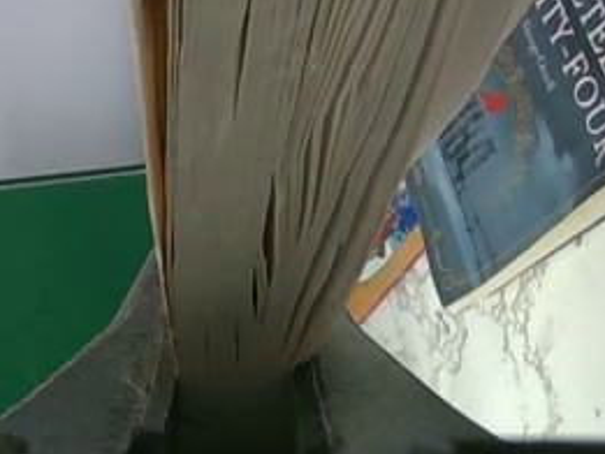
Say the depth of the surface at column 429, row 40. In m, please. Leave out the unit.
0.08
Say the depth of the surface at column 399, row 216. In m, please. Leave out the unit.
0.55
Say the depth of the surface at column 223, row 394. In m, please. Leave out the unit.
0.10
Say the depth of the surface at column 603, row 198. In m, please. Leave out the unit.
0.38
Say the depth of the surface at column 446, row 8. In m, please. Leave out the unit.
0.08
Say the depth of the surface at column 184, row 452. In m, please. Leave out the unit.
0.10
